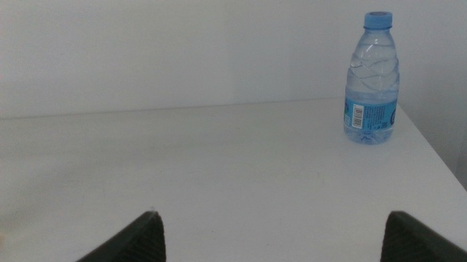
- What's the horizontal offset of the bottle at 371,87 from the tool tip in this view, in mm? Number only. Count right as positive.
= +135
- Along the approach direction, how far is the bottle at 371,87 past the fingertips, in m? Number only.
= 0.337
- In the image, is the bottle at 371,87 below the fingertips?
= no
